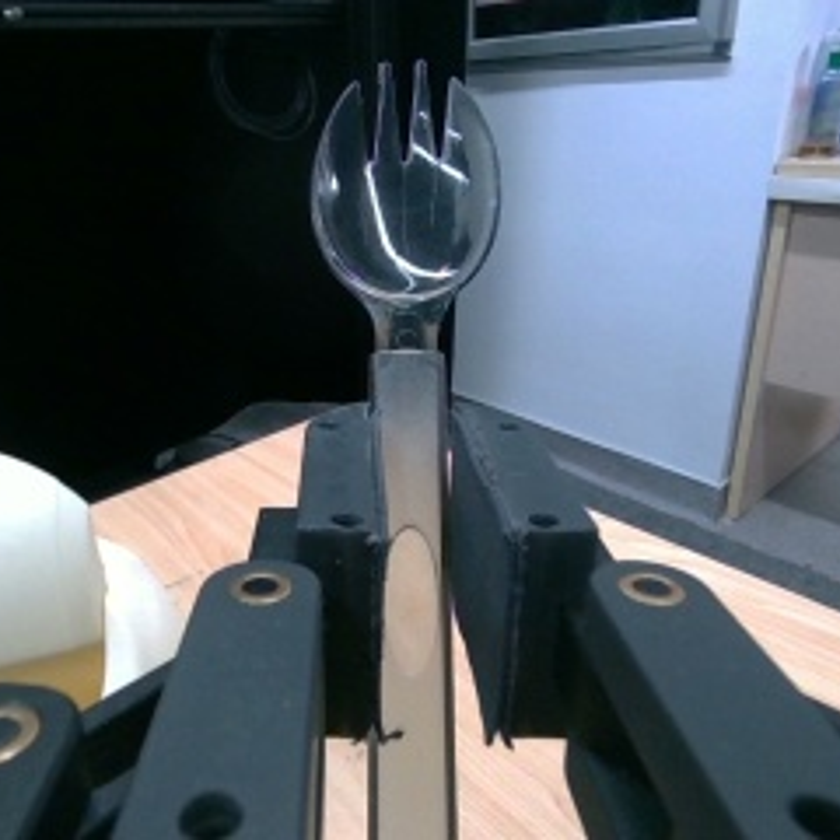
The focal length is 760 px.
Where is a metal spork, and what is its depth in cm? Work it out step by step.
Pixel: (404, 204)
Endpoints: (313, 206), (498, 206)
Span in pixels = 498 - 313 = 185 px
Real span ≈ 2.5 cm
Distance = focal length · real span / span in pixels = 760 · 2.5 / 185 = 10.3 cm
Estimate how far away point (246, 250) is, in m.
1.65
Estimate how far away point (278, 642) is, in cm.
6.1
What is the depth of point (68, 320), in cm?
145.5
